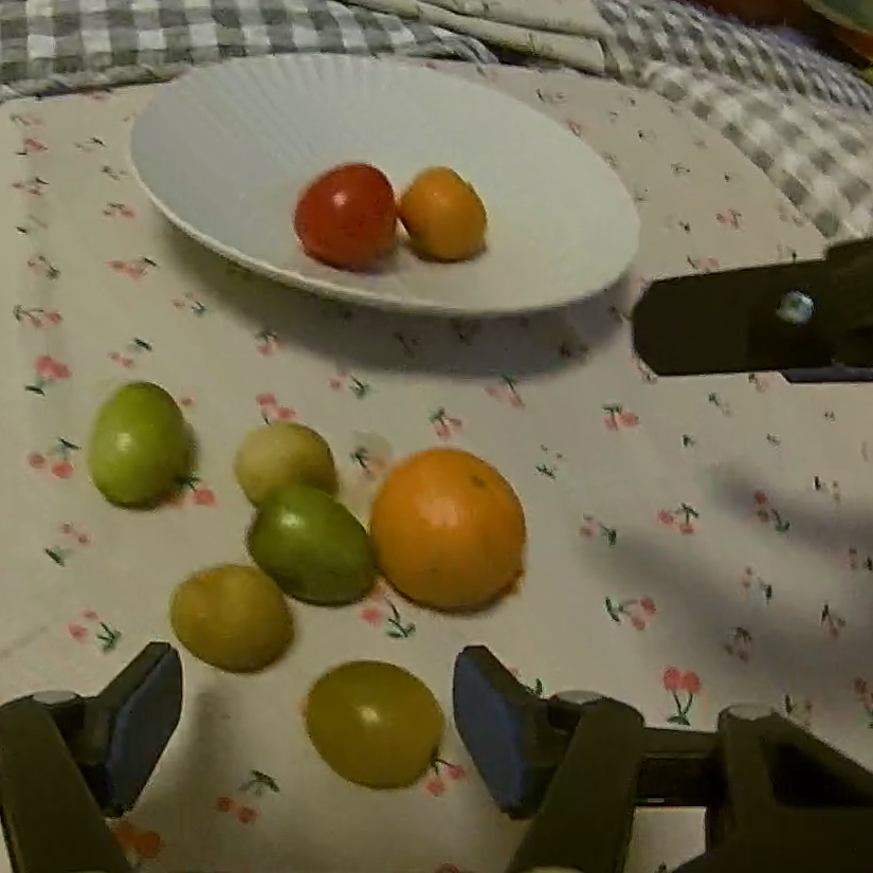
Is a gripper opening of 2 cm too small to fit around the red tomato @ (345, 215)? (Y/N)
Y
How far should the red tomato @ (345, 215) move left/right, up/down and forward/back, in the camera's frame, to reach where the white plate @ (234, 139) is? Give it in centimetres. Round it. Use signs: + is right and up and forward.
[-5, 6, 6]
